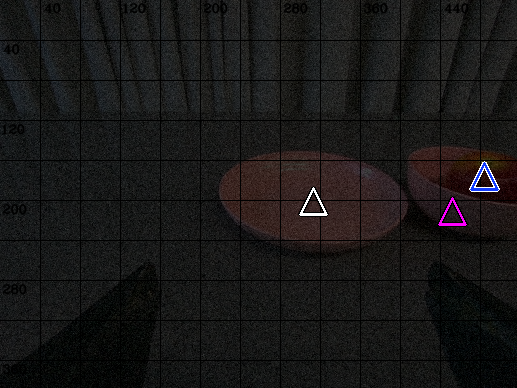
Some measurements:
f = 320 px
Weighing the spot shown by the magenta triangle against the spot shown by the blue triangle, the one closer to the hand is the spot shown by the magenta triangle.
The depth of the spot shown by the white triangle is 362 mm.
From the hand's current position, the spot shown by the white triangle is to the right.
